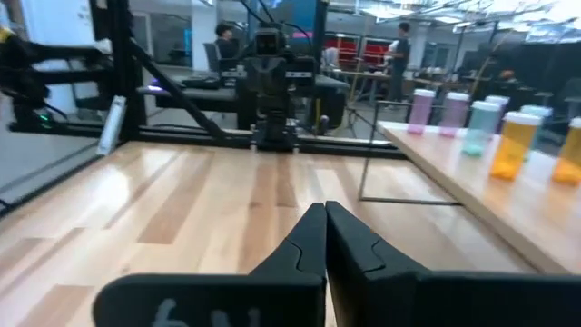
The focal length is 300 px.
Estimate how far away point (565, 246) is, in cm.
18.1
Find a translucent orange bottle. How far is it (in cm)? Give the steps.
Position in the image: (521, 123)
Edge pixels: (507, 179), (524, 114)
Size in the image = √((524 − 507)² + (179 − 114)²) = 67 px
Actual size ≈ 6.3 cm
Distance from the camera = focal length × actual size ÷ size in the image = 300 × 6.3 ÷ 67 = 28.2 cm
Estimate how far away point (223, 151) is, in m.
0.72
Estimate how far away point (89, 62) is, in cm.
69.1
